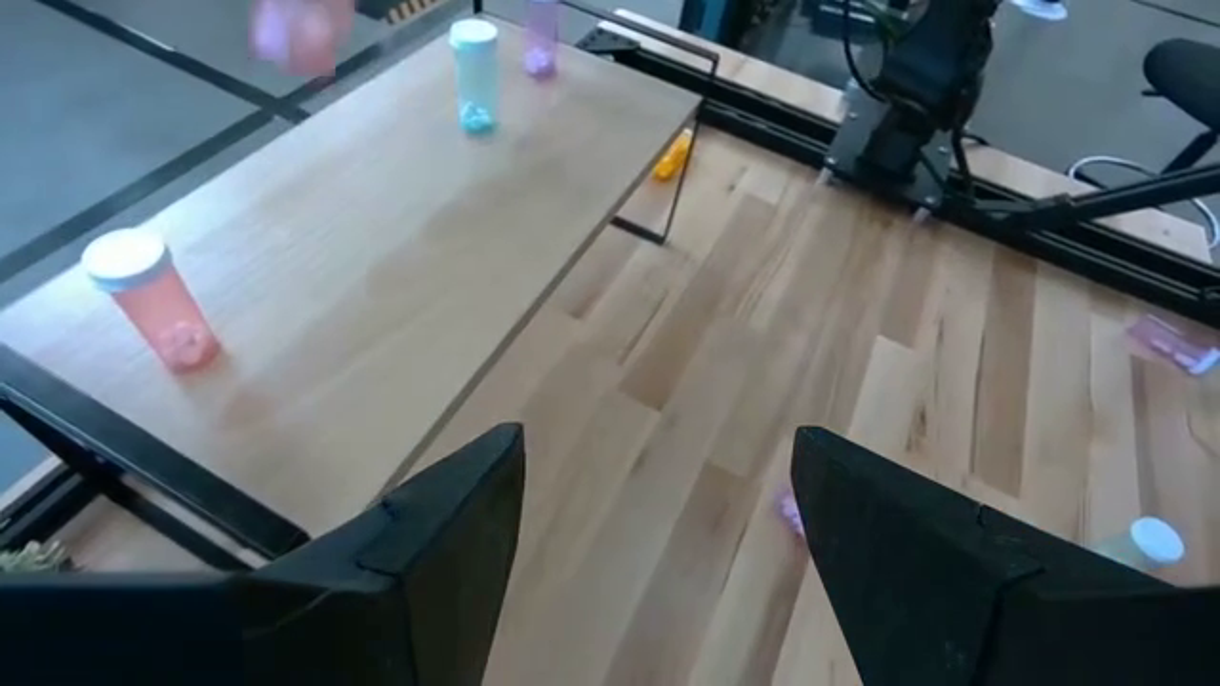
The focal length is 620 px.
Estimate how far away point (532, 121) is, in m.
0.41
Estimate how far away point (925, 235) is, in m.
0.64
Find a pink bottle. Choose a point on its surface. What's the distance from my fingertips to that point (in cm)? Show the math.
Where the fingertips would meet: at (671, 455), depth ~ 11.0 cm
Pink bottle: at (124, 260), depth ~ 22.8 cm
Ahead = object depth - fingertip depth = 22.8 - 11.0 = 11.8 cm
Right of the fingertips ~ -19.3 cm
Down from the fingertips ~ -5.2 cm
Straight-line distance = sqrt(ahead**2 + right**2 + down**2) = sqrt(11.8**2 + (-19.3)**2 + (-5.2)**2) = 23.2 cm
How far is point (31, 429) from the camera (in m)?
0.32
